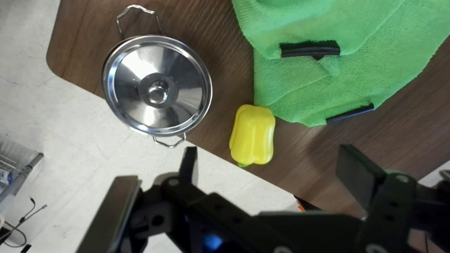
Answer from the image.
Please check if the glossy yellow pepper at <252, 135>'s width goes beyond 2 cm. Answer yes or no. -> Yes
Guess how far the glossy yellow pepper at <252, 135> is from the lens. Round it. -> 25 cm or so.
